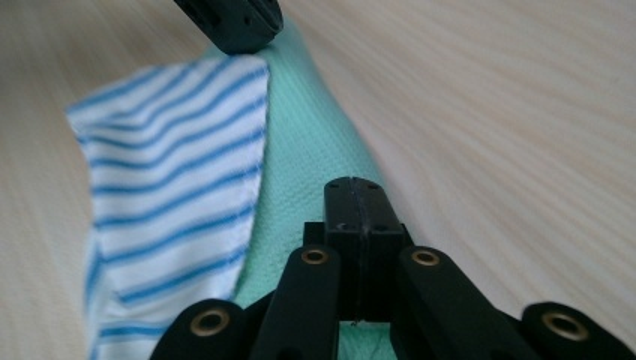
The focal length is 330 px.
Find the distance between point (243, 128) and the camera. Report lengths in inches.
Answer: 6.5 inches
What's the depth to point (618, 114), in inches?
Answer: 6.6 inches
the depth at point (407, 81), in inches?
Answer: 7.3 inches
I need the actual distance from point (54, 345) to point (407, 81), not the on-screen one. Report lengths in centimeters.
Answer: 20.6 centimeters
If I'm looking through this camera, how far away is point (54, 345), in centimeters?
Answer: 13.0 centimeters
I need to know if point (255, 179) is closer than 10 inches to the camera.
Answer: yes
